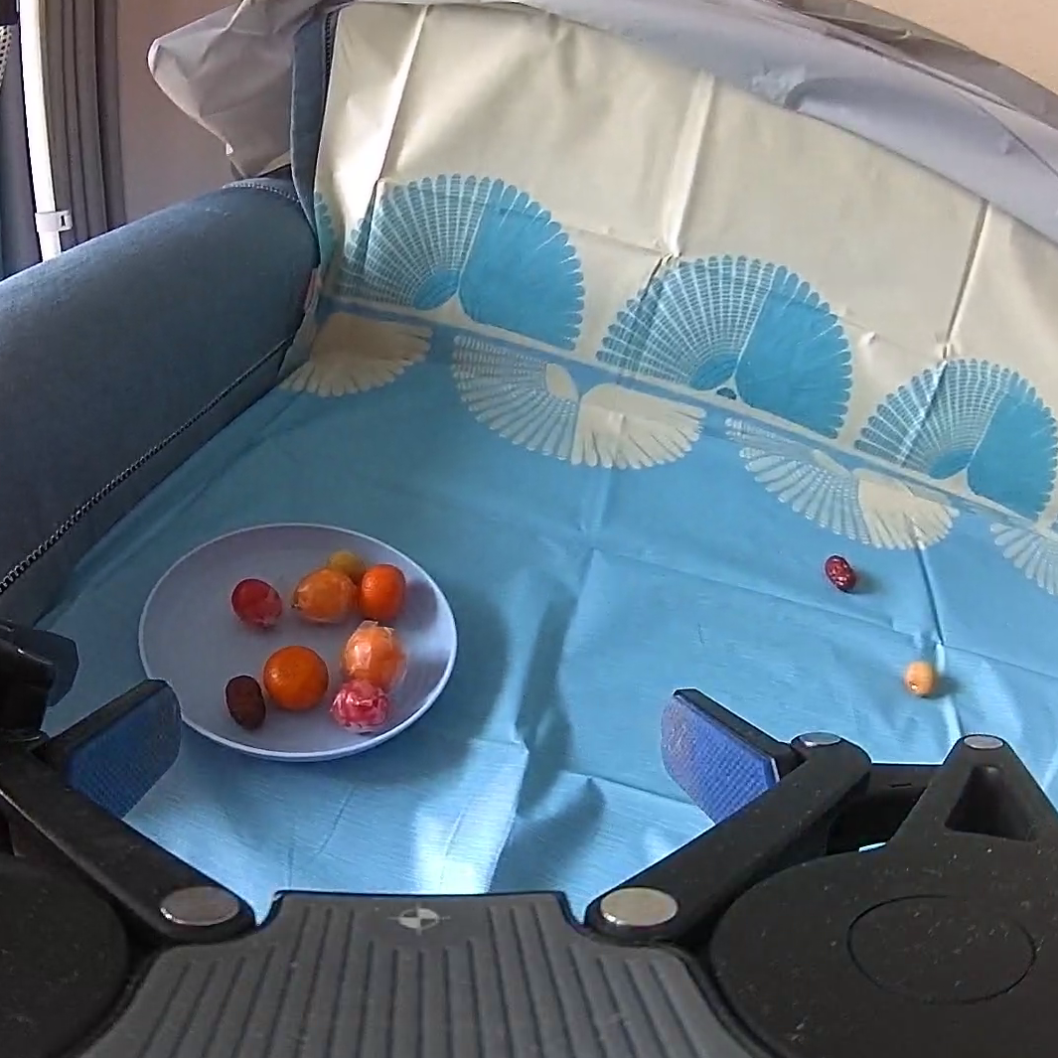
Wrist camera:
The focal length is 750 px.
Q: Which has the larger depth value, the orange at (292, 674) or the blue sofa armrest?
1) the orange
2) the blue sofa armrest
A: 2
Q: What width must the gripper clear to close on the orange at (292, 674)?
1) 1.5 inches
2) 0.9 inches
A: 1
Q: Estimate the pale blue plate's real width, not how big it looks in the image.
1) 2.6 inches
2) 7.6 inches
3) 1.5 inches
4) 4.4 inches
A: 2
